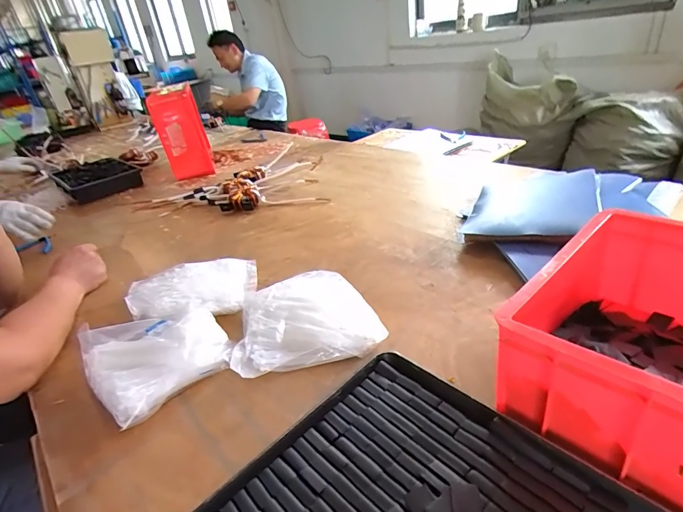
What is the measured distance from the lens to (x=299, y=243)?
2.937ft

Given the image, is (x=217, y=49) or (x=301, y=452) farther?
(x=217, y=49)

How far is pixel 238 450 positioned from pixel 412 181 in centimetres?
83.1

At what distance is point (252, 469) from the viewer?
1.345ft

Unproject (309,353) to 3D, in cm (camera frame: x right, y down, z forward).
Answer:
(-4.5, 13.6, 54.8)

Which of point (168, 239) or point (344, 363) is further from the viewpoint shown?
point (168, 239)

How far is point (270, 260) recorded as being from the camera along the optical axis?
2.734 ft

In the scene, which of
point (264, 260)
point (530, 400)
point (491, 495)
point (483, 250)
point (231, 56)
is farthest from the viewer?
point (231, 56)

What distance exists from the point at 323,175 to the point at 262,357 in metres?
0.808

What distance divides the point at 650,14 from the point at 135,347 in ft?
8.894

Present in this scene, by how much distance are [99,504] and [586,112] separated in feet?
8.062

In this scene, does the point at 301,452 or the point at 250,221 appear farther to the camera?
the point at 250,221

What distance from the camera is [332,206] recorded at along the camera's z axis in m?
1.048

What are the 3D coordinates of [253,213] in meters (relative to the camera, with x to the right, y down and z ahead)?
(-0.238, -0.116, 1.063)

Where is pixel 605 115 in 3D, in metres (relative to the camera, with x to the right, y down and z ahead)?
(1.318, -0.705, 1.972)

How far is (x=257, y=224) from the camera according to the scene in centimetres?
100.8

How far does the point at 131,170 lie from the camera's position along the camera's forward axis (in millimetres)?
1383

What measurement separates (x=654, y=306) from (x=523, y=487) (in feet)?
1.112

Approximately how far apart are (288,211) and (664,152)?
1.893 m

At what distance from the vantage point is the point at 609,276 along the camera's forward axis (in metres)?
0.559

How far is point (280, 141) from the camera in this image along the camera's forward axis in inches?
69.19

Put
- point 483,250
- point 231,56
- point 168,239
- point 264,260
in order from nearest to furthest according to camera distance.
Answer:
point 483,250 < point 264,260 < point 168,239 < point 231,56

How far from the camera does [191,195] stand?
46.97 inches
